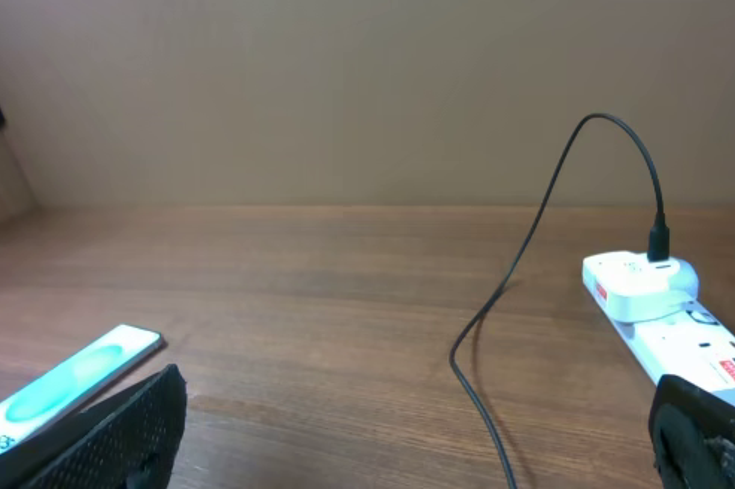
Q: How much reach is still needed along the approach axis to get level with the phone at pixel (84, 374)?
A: That'd be 24.5cm.
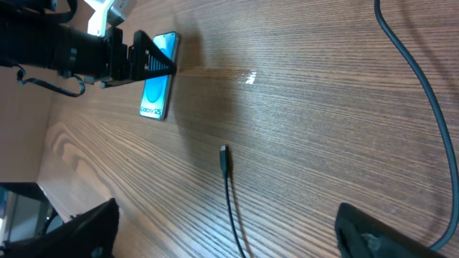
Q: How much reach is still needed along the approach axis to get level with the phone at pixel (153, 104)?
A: That'd be 29.5cm.
